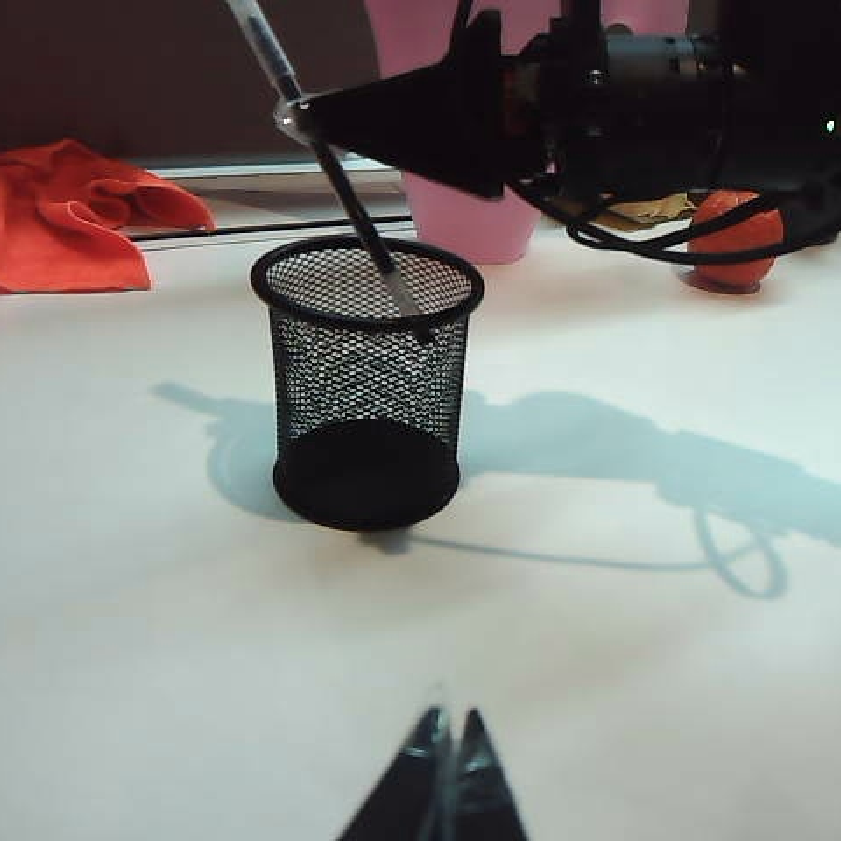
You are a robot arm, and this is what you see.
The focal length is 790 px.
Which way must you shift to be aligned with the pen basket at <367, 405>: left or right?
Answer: left
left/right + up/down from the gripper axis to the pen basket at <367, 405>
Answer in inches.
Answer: left by 2.2 / down by 2.6
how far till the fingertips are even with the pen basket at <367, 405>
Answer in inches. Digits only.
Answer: 8.3
